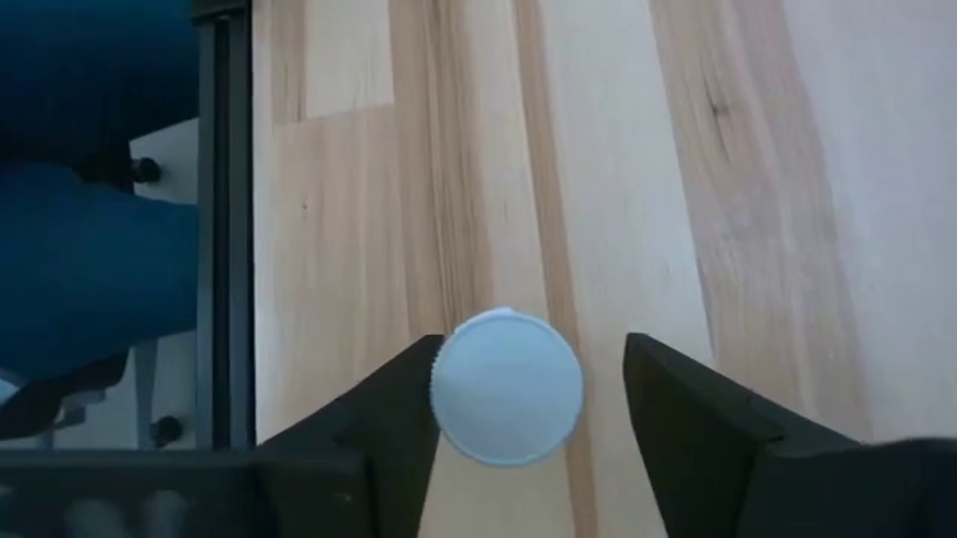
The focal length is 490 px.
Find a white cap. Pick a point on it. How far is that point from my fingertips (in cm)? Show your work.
Where the fingertips would meet: at (528, 354), depth: about 10.9 cm
White cap: at (506, 371), depth: about 8.1 cm
Forward = object depth - fingertip depth = 8.1 - 10.9 = -2.8 cm
Right of the fingertips: about -0.6 cm
Down from the fingertips: about -0.2 cm
Distance = sqrt(forward^2 + right^2 + down^2) = sqrt((-2.8)^2 + (-0.6)^2 + (-0.2)^2) = 2.9 cm
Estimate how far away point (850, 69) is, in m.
0.141
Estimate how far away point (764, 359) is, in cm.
13.3
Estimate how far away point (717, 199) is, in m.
0.142
